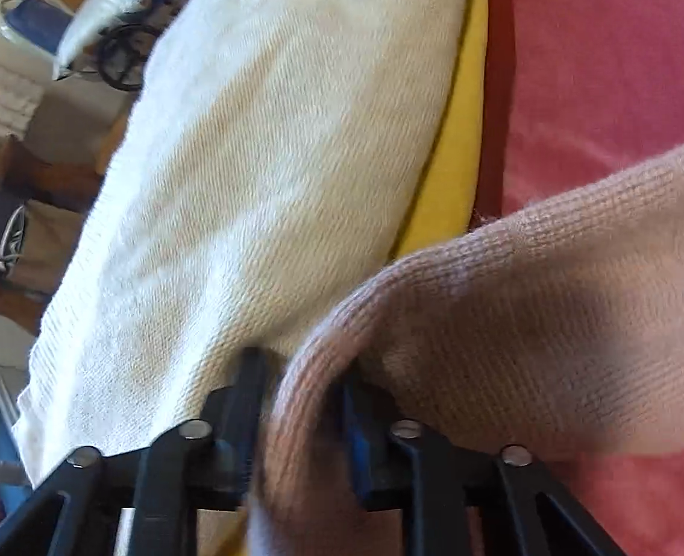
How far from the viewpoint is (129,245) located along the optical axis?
0.15m

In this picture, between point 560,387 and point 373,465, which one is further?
point 560,387

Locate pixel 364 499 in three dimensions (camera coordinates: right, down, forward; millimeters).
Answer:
(6, 45, 67)

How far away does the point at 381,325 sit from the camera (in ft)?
0.31

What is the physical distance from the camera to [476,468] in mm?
73

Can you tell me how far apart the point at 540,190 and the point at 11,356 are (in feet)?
6.00

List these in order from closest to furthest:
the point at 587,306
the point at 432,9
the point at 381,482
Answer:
the point at 381,482 → the point at 587,306 → the point at 432,9

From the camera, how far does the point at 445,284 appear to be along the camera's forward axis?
9.1 centimetres

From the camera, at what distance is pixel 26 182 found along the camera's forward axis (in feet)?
2.60

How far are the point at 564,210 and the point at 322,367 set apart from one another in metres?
0.07

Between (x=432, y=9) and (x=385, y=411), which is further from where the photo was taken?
(x=432, y=9)

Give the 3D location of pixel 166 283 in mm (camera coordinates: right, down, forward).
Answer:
(-72, 3, 142)

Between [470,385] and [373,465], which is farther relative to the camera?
[470,385]

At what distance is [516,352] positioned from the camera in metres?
0.11

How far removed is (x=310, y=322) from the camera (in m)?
0.12

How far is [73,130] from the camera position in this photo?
47.95 inches

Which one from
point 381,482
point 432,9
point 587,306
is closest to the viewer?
point 381,482

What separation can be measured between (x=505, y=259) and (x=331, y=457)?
0.225ft

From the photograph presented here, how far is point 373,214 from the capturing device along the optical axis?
12.8cm

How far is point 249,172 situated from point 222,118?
0.04 metres

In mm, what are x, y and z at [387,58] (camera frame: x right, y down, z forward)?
(21, -90, 135)

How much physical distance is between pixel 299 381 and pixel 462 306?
4.6 cm

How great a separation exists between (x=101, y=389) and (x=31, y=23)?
1.23m
